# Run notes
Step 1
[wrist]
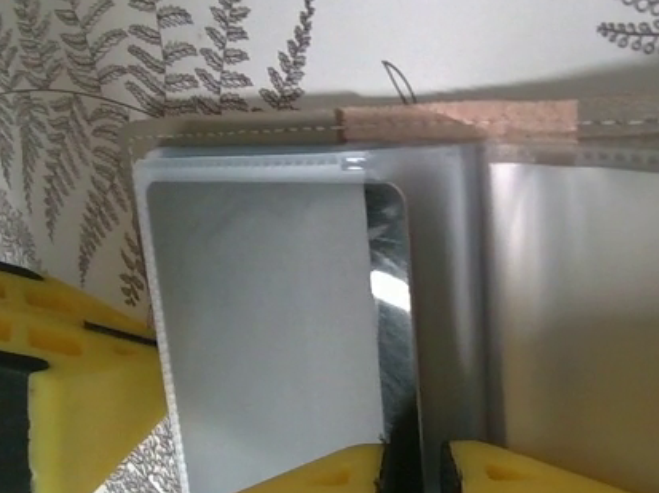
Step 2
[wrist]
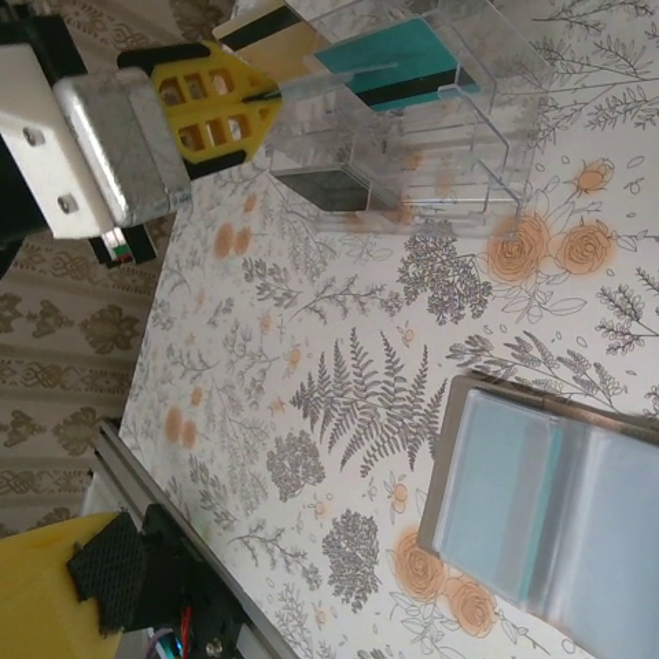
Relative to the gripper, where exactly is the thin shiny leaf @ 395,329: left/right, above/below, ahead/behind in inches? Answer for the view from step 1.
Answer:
I'd say 0.1 inches left, 0.9 inches up and 0.2 inches forward.
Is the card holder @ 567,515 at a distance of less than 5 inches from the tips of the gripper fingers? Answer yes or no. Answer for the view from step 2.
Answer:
No.
